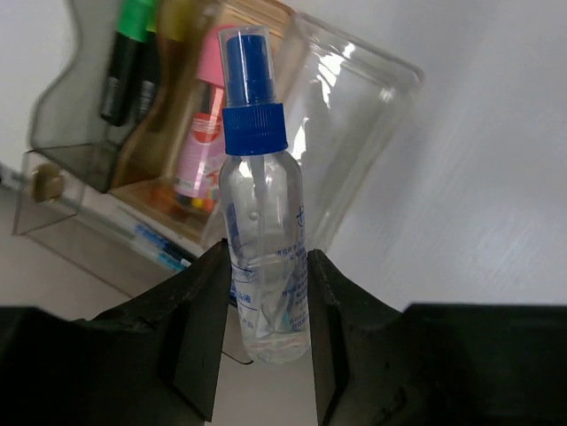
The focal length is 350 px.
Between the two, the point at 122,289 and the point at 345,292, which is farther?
the point at 122,289

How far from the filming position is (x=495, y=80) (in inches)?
9.13

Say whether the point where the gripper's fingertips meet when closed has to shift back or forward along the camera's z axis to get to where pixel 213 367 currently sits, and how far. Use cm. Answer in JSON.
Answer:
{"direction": "back", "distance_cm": 3.9}

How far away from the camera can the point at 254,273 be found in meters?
0.14

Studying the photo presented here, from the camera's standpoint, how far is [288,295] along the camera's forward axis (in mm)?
144

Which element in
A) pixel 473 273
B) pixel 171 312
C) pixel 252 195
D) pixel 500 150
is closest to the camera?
pixel 171 312

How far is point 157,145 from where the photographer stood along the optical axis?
0.30m

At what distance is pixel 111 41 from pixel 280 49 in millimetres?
141

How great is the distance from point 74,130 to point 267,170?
0.25 m

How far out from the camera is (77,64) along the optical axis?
26.5 cm

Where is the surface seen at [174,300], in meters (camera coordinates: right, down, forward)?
(-0.027, 0.021, 0.087)

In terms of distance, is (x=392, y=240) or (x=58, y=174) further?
(x=58, y=174)

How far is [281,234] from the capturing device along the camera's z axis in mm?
133

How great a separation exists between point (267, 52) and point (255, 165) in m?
0.04

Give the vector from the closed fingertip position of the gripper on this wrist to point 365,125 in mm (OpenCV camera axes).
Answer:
(67, -84, 110)

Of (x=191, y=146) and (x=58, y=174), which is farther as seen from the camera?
(x=58, y=174)

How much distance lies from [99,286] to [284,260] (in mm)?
251

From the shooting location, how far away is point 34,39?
309mm

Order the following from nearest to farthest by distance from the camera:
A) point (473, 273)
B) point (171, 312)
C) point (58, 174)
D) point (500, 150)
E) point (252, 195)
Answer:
1. point (171, 312)
2. point (252, 195)
3. point (500, 150)
4. point (473, 273)
5. point (58, 174)

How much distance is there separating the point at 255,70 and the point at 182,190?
0.518ft

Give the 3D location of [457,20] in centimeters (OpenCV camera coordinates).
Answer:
(11.5, -12.9, 22.8)

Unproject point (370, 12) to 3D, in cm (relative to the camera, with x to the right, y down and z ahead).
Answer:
(6.1, -14.1, 23.9)

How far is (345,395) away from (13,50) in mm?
407

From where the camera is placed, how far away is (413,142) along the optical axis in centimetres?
25.5

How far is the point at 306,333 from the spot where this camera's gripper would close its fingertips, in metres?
0.04

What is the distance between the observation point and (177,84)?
0.28m

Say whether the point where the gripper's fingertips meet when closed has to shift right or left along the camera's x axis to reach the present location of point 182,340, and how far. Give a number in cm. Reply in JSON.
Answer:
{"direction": "left", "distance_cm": 1.7}
